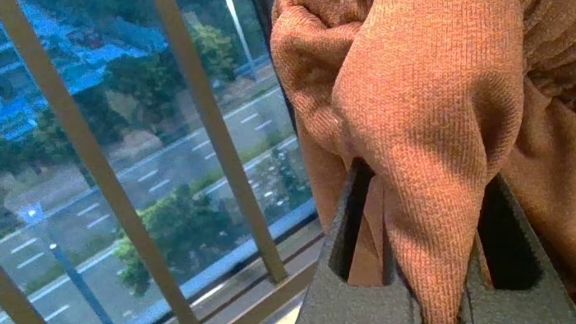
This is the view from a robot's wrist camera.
**Question:** is the camera less than 1 m away from the point at <4, 164>
**Answer:** Yes

**Question:** Please determine how far apart the point at <257, 214> and the point at <255, 97> are.
**Answer:** 0.161 m

**Question:** Tell me how far it is between the point at <256, 311> and the point at <16, 37>.
**Answer:** 0.436 m

**Question:** Is the distance from the camera to the point at <98, 92> smaller than the distance from the camera to the point at <255, 97>?
**Answer:** Yes

**Question:** How far back from the lens is the point at <257, 214>?
**Answer:** 0.711 m

**Question:** Now determine: the point at <16, 37> or the point at <256, 311>, which is farther from the camera?
**Answer:** The point at <256, 311>

**Question:** What distance is the point at <84, 8> from the camera at?
**Answer:** 0.591 m

